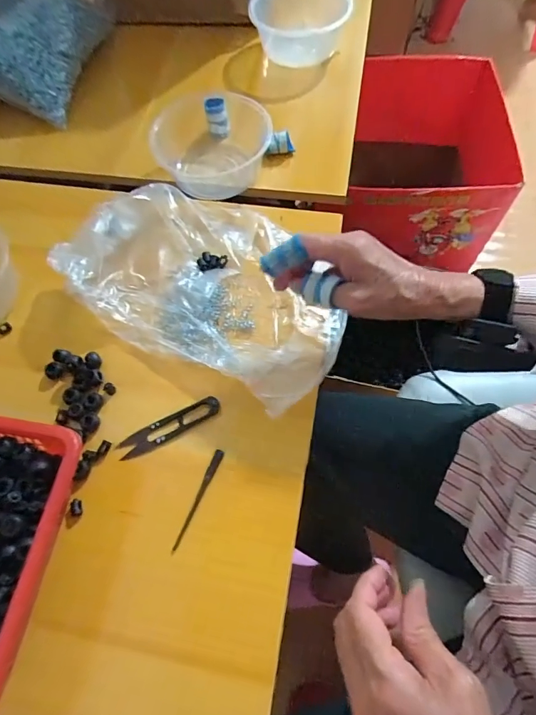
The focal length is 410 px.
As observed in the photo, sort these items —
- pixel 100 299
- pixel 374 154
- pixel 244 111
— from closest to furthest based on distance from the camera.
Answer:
pixel 100 299
pixel 244 111
pixel 374 154

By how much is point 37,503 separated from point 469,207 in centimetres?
76.7

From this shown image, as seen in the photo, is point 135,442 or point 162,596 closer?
point 162,596

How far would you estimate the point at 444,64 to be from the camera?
0.851 m

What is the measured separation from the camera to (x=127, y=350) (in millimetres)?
434

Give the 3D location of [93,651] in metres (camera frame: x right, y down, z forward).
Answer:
(-0.136, 0.230, 0.323)

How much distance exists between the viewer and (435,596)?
418mm

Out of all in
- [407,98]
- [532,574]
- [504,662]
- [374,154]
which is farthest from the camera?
[374,154]

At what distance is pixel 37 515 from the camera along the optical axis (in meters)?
0.318

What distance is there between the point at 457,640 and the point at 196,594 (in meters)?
0.265

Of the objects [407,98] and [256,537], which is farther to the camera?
[407,98]

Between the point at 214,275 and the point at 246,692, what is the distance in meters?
0.374

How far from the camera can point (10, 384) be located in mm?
425

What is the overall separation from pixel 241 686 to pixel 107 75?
89.6 centimetres

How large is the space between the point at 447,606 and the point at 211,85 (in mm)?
734

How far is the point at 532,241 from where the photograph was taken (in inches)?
42.29

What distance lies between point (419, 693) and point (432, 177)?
113.6cm

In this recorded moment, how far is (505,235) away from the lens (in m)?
1.078

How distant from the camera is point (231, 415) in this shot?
398 millimetres

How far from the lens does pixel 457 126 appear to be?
38.24 inches

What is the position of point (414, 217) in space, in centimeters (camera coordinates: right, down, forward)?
(26.5, -25.4, 75.2)

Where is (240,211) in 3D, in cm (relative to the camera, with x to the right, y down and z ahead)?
(-3.3, -17.2, 48.9)

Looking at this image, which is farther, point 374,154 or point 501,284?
point 374,154
